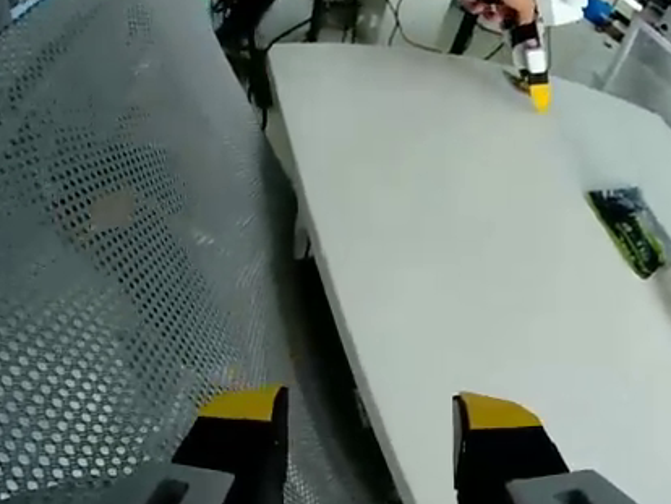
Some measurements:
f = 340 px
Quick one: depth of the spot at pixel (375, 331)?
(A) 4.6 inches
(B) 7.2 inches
B

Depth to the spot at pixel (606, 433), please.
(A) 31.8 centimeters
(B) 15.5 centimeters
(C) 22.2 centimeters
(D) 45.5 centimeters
B

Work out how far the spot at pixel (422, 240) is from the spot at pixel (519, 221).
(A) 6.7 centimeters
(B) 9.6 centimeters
B

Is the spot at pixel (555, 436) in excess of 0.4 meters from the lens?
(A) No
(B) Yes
A

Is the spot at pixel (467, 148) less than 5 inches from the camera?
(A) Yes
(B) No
B

